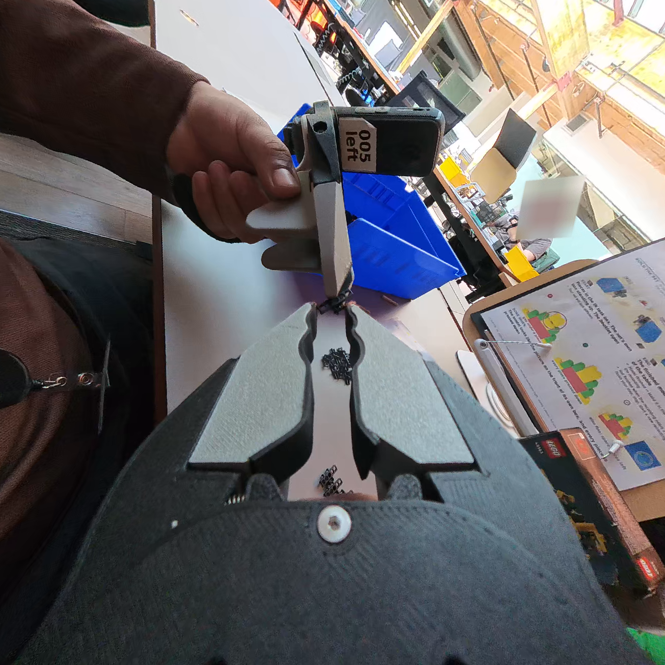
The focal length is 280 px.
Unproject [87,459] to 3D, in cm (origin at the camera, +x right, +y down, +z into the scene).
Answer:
(-19.2, 10.0, 21.9)

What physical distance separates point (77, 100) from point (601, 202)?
7.090 meters

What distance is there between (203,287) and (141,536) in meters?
0.224

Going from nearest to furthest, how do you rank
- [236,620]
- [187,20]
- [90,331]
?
1. [236,620]
2. [90,331]
3. [187,20]

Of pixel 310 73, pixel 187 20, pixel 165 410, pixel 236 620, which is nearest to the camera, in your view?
pixel 236 620

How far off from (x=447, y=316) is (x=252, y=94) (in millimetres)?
596

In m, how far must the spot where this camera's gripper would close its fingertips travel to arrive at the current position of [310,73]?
1.313

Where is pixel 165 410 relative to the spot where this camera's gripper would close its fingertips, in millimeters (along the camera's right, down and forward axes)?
(-108, 64, 27)

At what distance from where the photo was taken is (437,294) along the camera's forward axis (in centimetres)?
65.5

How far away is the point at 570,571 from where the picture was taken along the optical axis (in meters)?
0.048

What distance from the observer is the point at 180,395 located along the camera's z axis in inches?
7.46

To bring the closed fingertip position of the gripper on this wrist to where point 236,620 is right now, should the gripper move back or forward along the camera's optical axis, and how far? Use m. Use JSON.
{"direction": "back", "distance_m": 0.113}

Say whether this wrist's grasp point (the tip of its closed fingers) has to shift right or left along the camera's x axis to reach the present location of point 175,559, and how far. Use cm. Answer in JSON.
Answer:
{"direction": "left", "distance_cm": 2.5}

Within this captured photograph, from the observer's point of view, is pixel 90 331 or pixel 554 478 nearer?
pixel 90 331

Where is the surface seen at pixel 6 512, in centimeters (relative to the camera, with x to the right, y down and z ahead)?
(-17.6, 9.7, 15.1)

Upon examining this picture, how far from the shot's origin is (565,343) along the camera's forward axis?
16.45 inches

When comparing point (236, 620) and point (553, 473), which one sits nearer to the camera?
point (236, 620)

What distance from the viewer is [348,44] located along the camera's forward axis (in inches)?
130.18

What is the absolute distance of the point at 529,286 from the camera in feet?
1.491

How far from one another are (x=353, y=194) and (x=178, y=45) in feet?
1.163

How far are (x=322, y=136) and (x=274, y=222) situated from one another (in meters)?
0.055

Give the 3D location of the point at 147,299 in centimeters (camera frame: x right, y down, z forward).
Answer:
(-24.3, -4.3, 36.7)

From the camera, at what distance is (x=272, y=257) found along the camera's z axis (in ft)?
0.623

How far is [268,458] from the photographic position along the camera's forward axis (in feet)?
0.215

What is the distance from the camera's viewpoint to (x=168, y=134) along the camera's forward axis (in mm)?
196

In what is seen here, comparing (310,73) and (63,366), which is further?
(310,73)

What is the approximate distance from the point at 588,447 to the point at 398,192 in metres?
0.488
